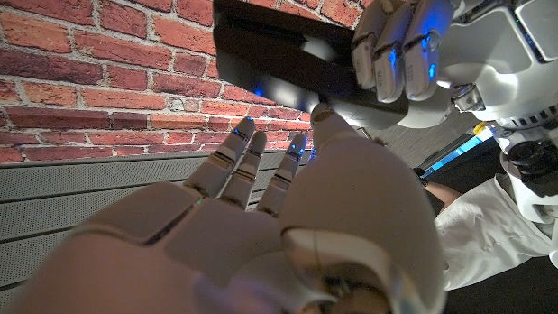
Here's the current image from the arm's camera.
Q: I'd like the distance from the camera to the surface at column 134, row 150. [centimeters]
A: ~70.7 centimeters
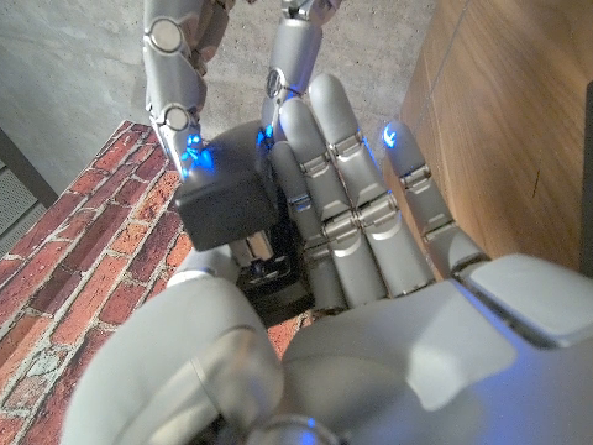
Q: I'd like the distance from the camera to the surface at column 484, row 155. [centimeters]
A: ~29.5 centimeters
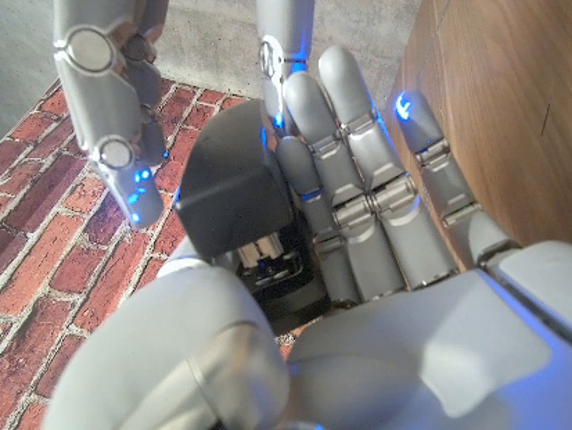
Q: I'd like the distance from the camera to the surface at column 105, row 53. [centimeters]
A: ~12.4 centimeters
